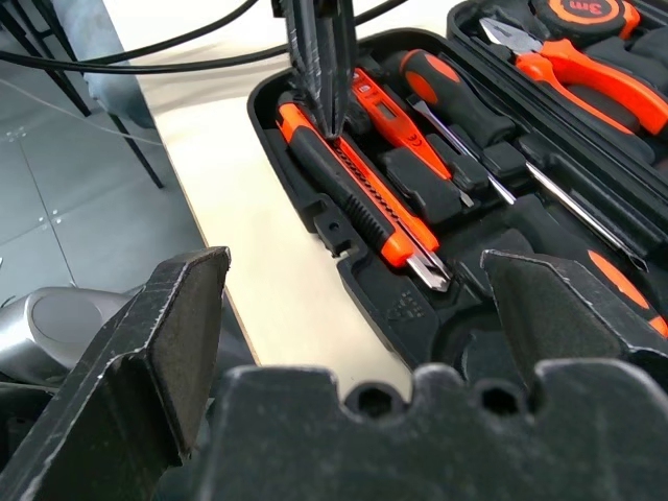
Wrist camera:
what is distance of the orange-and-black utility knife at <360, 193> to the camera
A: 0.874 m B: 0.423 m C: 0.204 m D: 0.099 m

C

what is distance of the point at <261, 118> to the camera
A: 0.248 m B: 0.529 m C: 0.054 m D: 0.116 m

A

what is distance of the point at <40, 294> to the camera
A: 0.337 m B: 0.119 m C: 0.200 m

A

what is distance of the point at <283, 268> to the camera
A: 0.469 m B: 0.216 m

B

